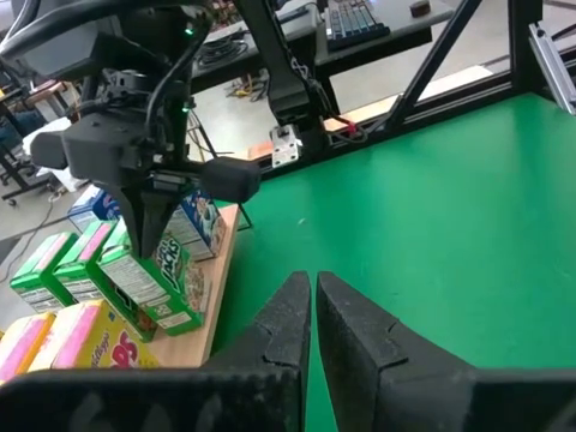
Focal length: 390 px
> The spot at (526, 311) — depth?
About 35.4 cm.
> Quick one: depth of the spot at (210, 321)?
About 41.7 cm.
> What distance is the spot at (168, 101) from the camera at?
About 29.3 cm.
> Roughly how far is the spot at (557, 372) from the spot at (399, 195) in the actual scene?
About 53.2 cm.
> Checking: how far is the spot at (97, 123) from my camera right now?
About 26.6 cm.
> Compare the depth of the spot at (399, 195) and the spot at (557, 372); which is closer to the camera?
The spot at (557, 372).
